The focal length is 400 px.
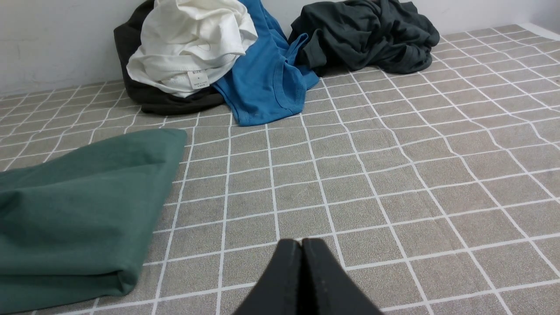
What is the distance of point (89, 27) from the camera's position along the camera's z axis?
700 mm

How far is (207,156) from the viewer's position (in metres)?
0.471

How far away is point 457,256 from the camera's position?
0.988 ft

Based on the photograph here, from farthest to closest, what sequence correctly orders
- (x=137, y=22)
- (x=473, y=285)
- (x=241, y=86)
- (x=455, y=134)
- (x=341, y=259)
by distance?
(x=137, y=22), (x=241, y=86), (x=455, y=134), (x=341, y=259), (x=473, y=285)

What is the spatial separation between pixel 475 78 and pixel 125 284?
50.5 centimetres

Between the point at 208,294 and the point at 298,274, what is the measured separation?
22.9cm

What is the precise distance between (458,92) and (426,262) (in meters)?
0.307

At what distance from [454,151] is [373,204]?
12.0 centimetres

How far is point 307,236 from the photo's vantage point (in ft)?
1.115

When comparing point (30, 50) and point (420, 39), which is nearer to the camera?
point (420, 39)

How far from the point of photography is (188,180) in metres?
0.433

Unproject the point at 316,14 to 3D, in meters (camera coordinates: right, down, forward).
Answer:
(0.042, -0.229, 0.604)

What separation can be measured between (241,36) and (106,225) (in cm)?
36.6

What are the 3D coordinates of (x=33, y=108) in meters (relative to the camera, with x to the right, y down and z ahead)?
(-0.431, -0.095, 0.673)

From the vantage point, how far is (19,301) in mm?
305

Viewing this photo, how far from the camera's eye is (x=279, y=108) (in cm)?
54.6

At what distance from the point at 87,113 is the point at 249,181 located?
0.357 metres

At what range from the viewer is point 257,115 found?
0.538 m

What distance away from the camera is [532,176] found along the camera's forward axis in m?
0.367

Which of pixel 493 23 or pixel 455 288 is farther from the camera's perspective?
pixel 493 23

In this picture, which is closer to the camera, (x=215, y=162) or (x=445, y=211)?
(x=445, y=211)

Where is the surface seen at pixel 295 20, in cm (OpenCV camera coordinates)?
(1.1, -23.2, 64.0)

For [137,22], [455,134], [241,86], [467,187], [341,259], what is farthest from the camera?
[137,22]
